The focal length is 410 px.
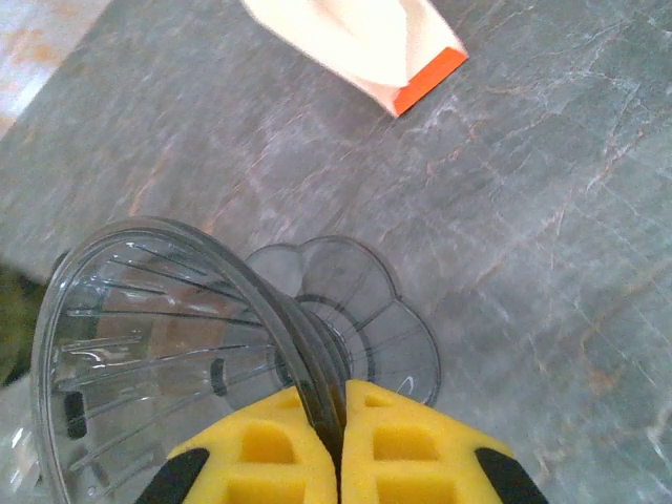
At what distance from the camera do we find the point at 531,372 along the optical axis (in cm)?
20.3

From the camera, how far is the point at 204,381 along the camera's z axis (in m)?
0.161

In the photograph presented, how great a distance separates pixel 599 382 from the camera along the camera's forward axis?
7.41 inches

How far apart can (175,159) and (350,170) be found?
0.621 ft

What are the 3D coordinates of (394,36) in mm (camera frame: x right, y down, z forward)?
(28, -111, 213)

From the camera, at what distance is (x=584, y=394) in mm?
191

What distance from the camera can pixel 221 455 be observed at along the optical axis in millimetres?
61

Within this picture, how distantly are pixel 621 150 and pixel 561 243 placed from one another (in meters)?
0.051

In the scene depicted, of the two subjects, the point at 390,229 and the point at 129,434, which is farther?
the point at 390,229

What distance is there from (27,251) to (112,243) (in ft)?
1.704

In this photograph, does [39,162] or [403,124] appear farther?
[39,162]

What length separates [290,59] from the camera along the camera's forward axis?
12.40 inches

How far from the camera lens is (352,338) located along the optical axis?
0.257 m

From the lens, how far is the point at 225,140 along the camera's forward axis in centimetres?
34.3

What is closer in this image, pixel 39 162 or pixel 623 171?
pixel 623 171

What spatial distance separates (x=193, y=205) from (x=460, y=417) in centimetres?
26.6

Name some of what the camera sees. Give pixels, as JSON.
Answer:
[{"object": "clear ribbed dripper", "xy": [156, 347]}]

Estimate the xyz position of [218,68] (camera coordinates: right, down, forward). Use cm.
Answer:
(-10.7, -15.8, 35.9)
